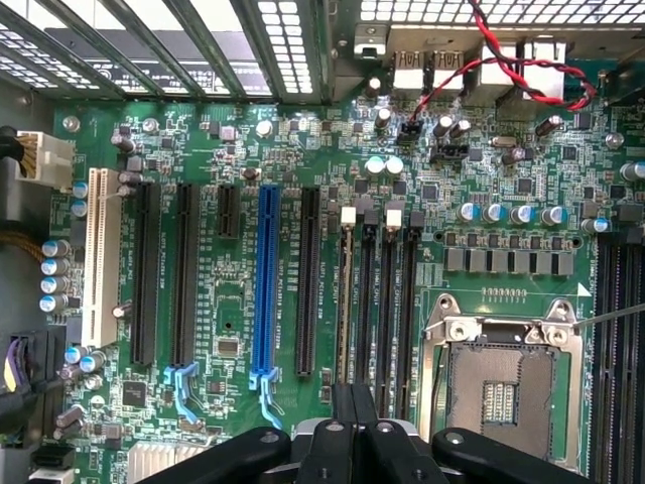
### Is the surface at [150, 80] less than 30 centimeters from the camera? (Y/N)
Y

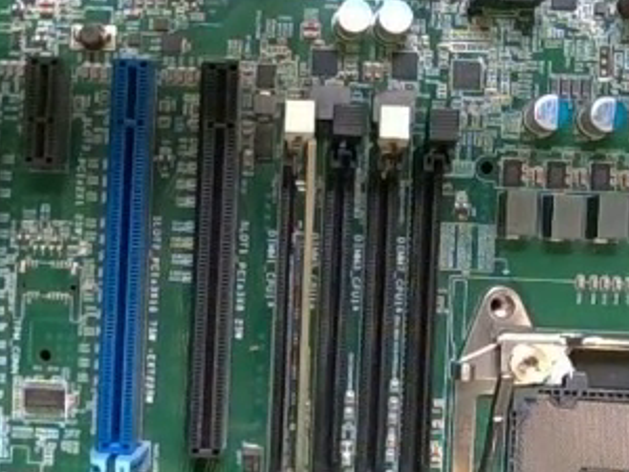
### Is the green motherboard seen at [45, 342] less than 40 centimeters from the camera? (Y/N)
Y

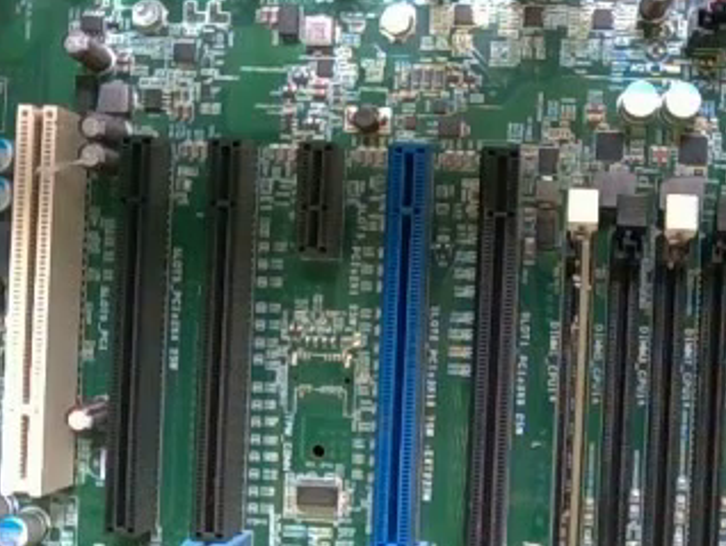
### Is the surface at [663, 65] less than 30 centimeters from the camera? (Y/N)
Y

